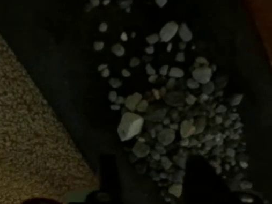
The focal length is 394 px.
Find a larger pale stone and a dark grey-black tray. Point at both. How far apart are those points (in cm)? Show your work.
Larger pale stone: at (130, 127), depth ≈ 20.1 cm
Dark grey-black tray: at (64, 51), depth ≈ 19.1 cm
Gap in the image plane ≈ 4.9 cm
Depth gap = 20.1 − 19.1 = 1.0 cm
Distance = √(gap in the image plane² + depth gap²) = √(4.9² + 1.0²) = 5.0 cm
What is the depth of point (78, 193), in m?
0.230
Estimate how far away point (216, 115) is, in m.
0.195
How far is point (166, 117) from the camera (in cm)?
19.7
